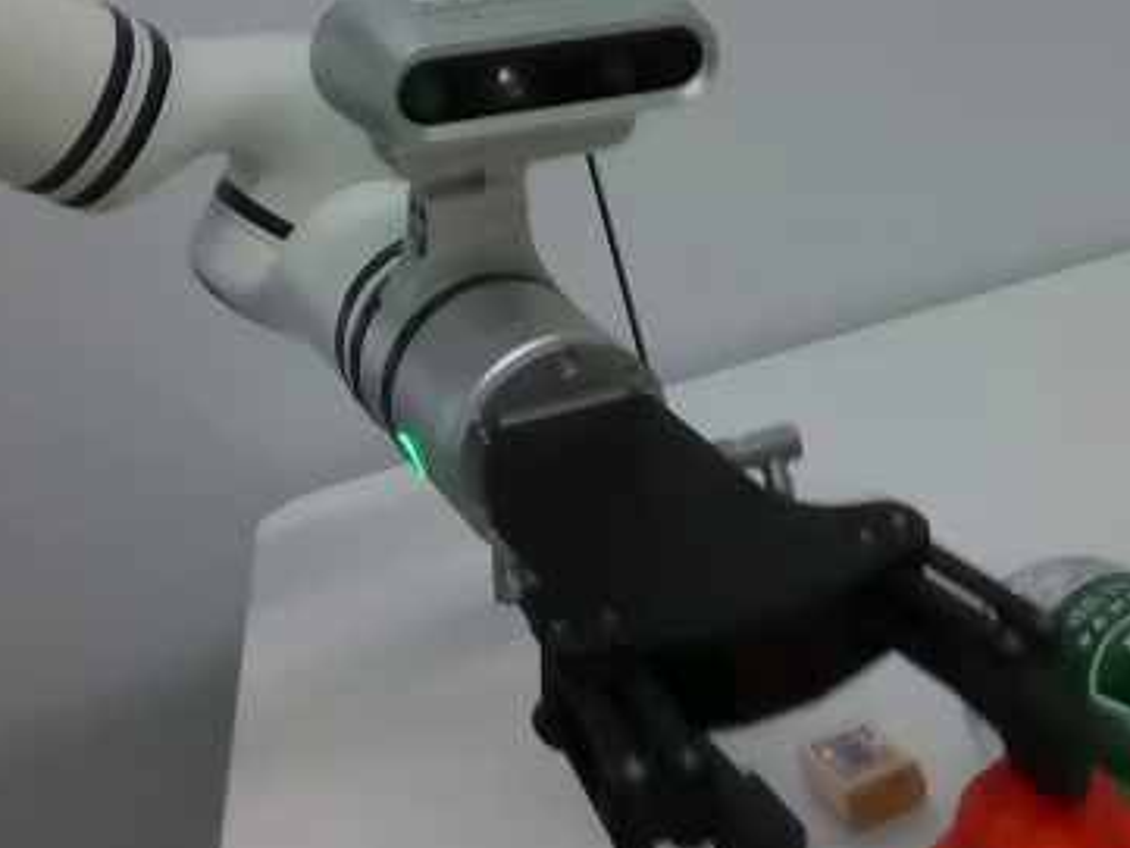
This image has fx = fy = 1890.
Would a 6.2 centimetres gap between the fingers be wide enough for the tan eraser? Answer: yes
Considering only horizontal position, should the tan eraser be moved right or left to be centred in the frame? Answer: left
